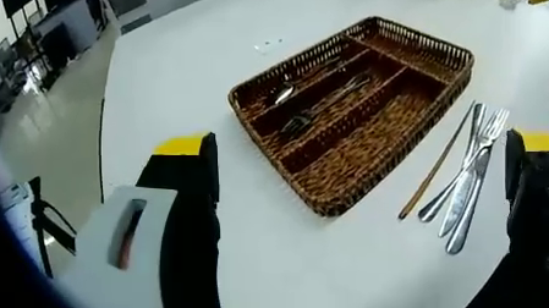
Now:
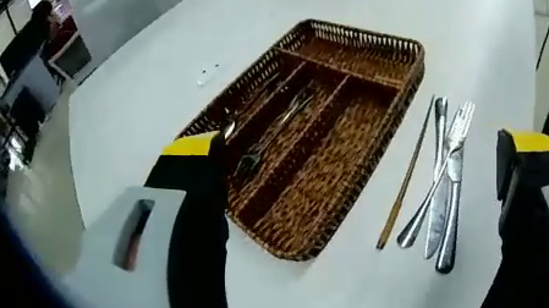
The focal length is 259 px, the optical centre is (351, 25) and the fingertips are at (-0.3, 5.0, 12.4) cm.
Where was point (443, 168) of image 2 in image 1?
[472, 160]
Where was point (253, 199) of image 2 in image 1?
[292, 155]
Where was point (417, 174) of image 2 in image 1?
[448, 161]
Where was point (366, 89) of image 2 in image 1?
[418, 82]
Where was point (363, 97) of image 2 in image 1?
[414, 88]
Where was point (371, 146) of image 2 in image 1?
[413, 128]
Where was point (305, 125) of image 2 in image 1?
[357, 101]
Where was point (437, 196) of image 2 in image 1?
[462, 182]
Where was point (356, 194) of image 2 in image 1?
[392, 166]
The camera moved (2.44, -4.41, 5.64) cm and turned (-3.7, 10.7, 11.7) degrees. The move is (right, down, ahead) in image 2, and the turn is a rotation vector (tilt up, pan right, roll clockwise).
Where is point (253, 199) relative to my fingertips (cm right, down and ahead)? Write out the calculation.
Same point in image 1: (292, 155)
Lens distortion: too large to triangulate
Depth ~ 23.0 cm
Right of the camera ~ -11.3 cm
Down from the camera ~ 19.9 cm
From the fingertips = (right, down, depth) - fingertips = (-11.3, 19.9, 23.0) - (-0.3, 5.0, 12.4) = (-11.0, 14.9, 10.6) cm
Between the fingers? no
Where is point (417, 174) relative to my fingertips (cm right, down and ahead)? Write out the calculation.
Same point in image 1: (448, 161)
Lens distortion: too large to triangulate
Depth ~ 26.8 cm
Right of the camera ~ 7.9 cm
Down from the camera ~ 18.0 cm
From the fingertips = (right, down, depth) - fingertips = (7.9, 18.0, 26.8) - (-0.3, 5.0, 12.4) = (8.2, 13.0, 14.4) cm
Between the fingers? no
